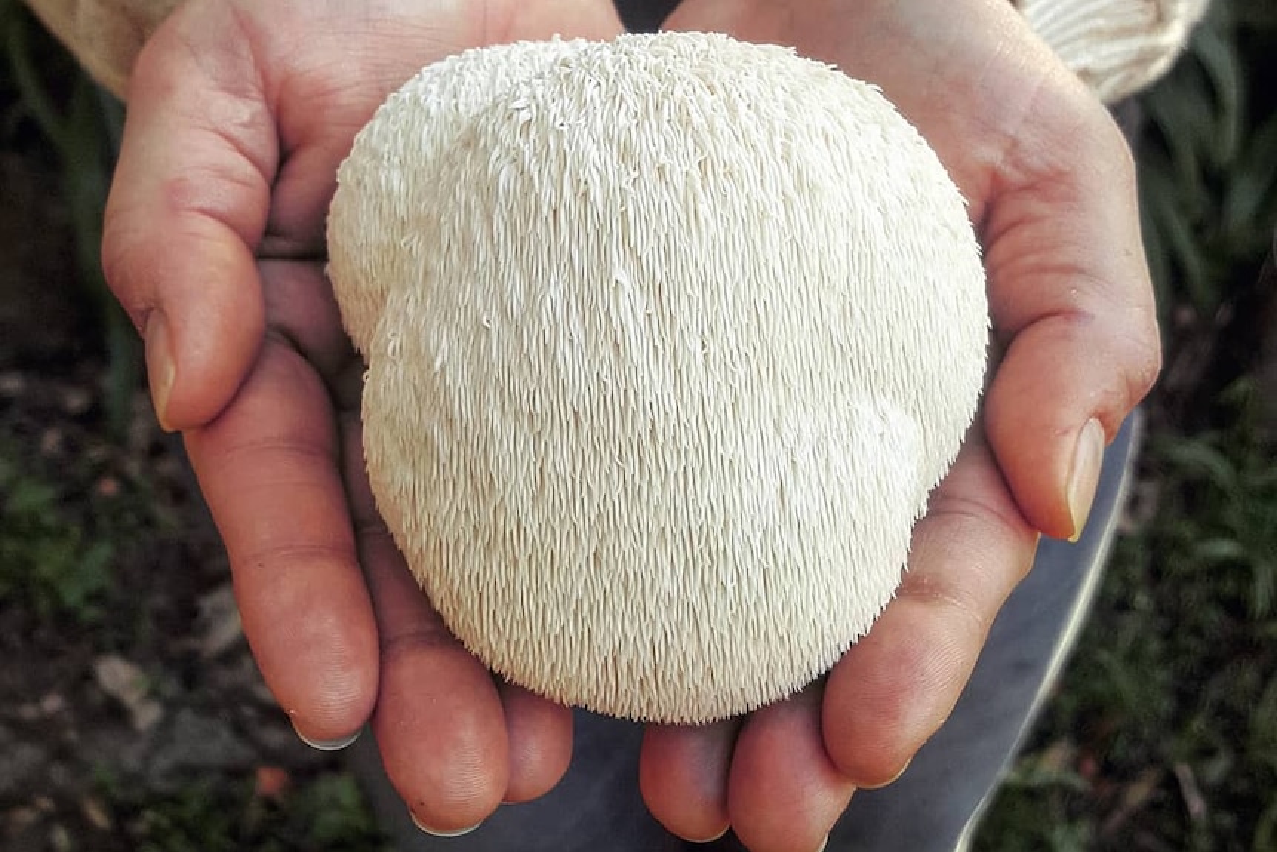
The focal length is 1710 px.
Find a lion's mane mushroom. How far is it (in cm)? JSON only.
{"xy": [655, 360], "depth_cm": 26.8}
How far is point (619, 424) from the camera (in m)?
0.268
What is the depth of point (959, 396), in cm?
29.5
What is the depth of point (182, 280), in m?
0.303
